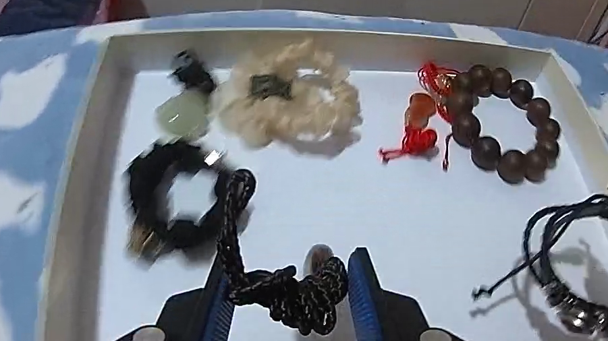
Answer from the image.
Hauling the cream scrunchie near 315,114 over to the black scrunchie near 180,156, which side of the cream scrunchie near 315,114 is the leading side, right or left?

left

A lid slides in horizontally and hides the black scrunchie near 180,156 only after hiding the cream scrunchie near 315,114. From which side of the image does it enter: right or left?

right

